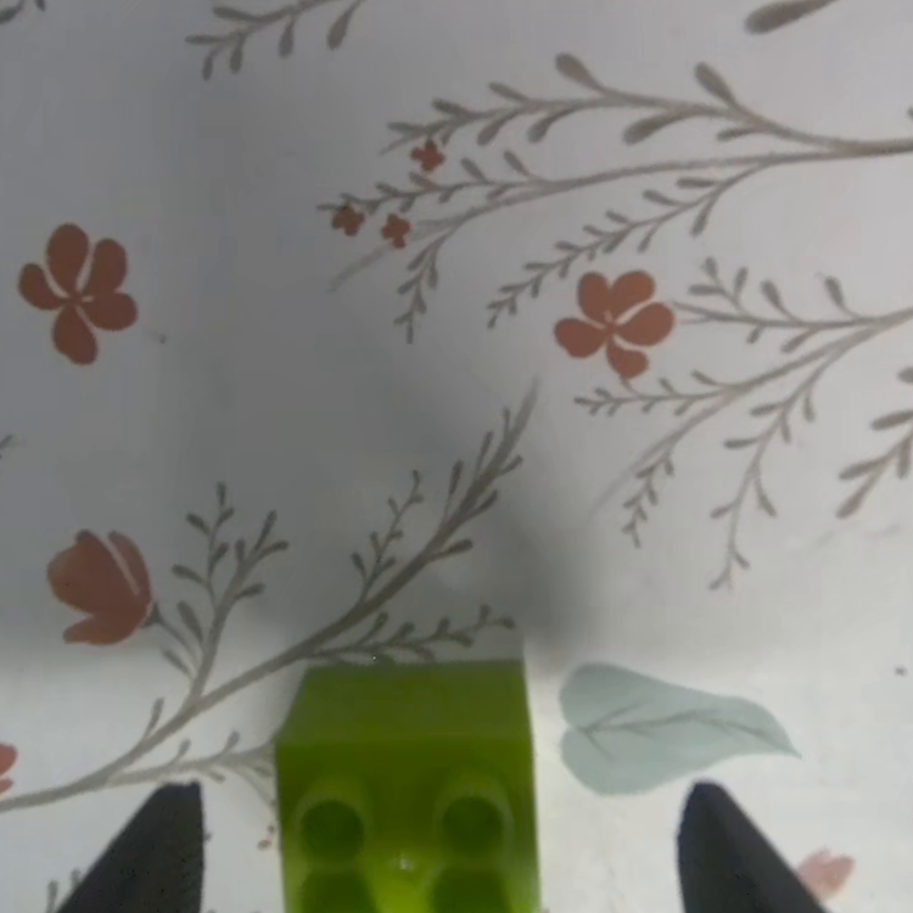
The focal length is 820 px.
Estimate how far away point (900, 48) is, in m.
0.106
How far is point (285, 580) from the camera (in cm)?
11.6
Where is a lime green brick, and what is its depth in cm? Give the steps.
Position in the image: (403, 745)
Edge pixels: (280, 841), (534, 829)
Span in the image = sqrt((534 - 280)^2 + (841 - 829)^2) = 254 px
True span: about 3.0 cm
Depth = focal length * true span / span in the image = 820 * 3.0 / 254 = 9.7 cm
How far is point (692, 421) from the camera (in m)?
0.111
